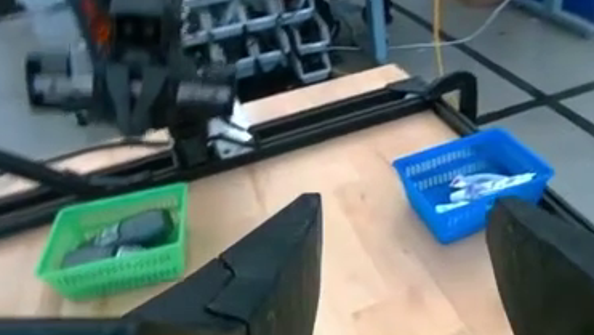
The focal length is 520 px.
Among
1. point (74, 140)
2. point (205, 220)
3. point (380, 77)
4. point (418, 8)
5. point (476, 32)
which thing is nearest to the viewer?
point (205, 220)

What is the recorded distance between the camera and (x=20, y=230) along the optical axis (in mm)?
731

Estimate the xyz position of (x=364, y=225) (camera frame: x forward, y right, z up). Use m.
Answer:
(0.624, 0.082, -0.068)

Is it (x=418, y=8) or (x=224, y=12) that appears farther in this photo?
(x=418, y=8)

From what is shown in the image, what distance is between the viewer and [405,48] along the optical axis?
3.116m

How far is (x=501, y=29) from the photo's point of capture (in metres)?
3.169

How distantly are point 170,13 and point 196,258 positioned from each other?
0.935ft

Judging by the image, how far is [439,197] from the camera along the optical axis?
2.055ft

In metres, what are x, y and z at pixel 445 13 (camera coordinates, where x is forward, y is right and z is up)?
(3.510, 1.053, 1.082)

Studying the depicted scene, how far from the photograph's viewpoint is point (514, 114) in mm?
2344

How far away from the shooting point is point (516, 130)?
2.229m

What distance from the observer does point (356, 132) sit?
2.614 ft

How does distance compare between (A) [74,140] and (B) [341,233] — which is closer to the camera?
(B) [341,233]

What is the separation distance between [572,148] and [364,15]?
1.550 meters

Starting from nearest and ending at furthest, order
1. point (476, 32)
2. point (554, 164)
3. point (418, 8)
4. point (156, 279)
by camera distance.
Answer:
point (156, 279) < point (554, 164) < point (476, 32) < point (418, 8)

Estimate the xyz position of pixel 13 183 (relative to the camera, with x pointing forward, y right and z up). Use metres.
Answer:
(0.821, -0.415, -0.021)

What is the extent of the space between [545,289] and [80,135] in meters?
2.875

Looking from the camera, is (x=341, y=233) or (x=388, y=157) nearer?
(x=341, y=233)

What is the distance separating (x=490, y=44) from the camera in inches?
118.67

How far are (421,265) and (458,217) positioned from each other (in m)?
0.065

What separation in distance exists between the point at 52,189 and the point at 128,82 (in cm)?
34.5

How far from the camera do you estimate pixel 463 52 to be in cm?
298.7

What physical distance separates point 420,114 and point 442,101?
4.1 centimetres
